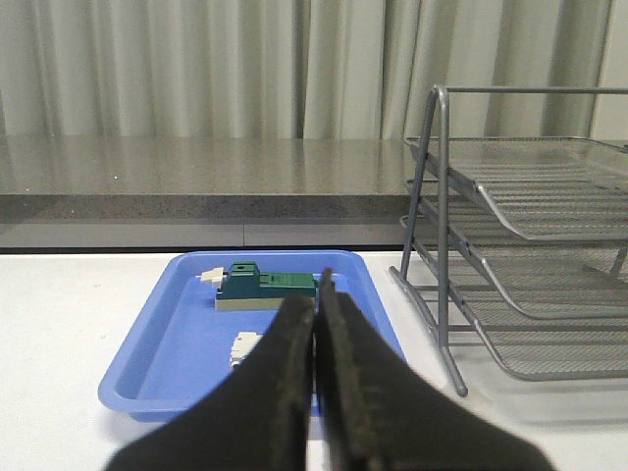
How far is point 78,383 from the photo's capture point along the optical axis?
0.456m

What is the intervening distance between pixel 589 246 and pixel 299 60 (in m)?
0.994

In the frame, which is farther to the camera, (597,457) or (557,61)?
(557,61)

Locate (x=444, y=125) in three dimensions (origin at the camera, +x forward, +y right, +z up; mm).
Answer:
(485, 131, 89)

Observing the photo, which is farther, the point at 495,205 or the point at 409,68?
the point at 409,68

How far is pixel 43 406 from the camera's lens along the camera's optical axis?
1.388ft

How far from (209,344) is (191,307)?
0.087m

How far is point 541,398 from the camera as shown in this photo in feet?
1.454

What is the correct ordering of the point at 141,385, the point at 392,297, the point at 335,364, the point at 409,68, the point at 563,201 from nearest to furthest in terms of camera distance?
the point at 335,364
the point at 141,385
the point at 563,201
the point at 392,297
the point at 409,68

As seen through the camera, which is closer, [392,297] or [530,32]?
[392,297]

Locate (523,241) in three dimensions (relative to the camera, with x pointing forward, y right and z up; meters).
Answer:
(0.414, 0.178, -0.024)

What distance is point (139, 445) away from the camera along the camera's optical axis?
0.062m

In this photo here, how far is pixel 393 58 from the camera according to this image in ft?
4.120

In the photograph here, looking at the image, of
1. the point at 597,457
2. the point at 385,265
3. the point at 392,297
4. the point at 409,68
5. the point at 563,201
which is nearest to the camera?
the point at 597,457

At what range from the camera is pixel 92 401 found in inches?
16.97

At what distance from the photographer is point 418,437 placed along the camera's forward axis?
0.062 metres

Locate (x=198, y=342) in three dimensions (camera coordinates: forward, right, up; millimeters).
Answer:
(515, -124, -138)

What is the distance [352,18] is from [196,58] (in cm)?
41.0

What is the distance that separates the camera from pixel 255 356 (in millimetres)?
88

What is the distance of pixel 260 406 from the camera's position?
2.79 inches

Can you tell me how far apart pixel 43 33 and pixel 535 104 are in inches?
51.10

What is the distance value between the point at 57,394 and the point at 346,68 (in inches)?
40.53

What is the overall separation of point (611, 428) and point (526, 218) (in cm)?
18.9
